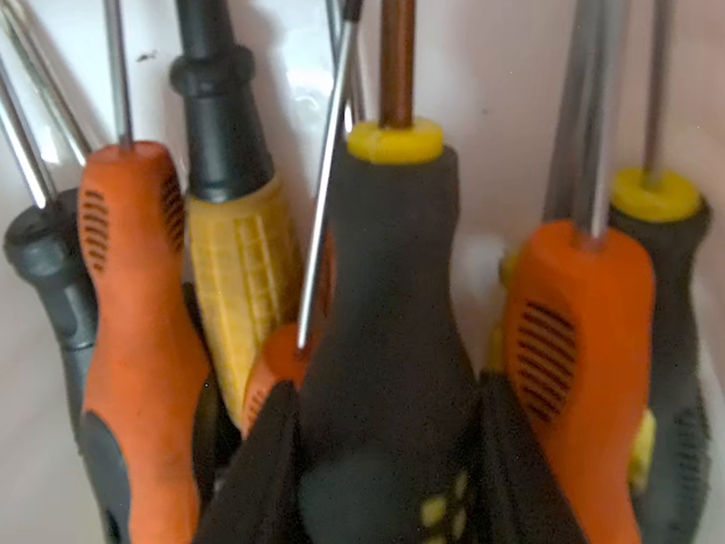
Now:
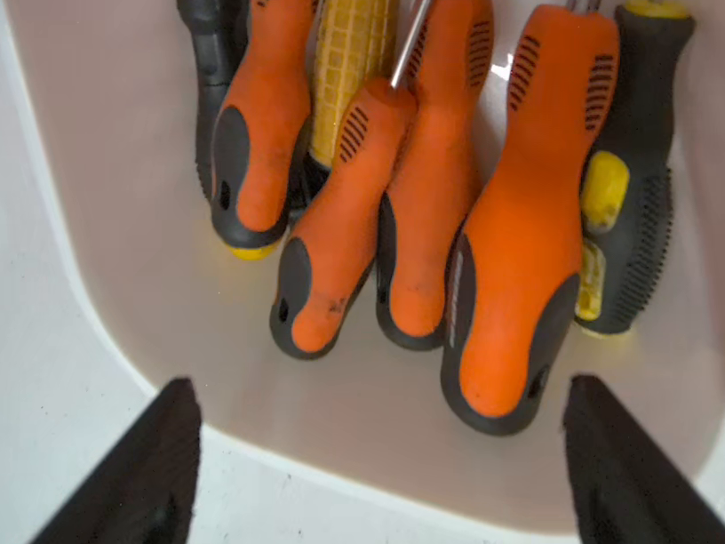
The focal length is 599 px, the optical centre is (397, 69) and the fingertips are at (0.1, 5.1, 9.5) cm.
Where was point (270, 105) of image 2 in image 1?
[142, 399]
